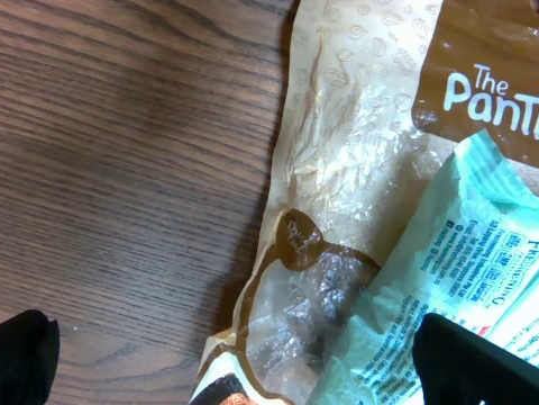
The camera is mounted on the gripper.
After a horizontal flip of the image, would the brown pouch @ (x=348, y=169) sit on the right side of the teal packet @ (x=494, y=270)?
yes
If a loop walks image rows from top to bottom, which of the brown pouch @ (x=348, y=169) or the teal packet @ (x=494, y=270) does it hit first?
the brown pouch
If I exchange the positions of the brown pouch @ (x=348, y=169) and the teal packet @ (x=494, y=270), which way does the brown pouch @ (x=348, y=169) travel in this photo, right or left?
right
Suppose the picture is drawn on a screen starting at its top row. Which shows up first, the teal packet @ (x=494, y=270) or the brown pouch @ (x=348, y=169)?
the brown pouch
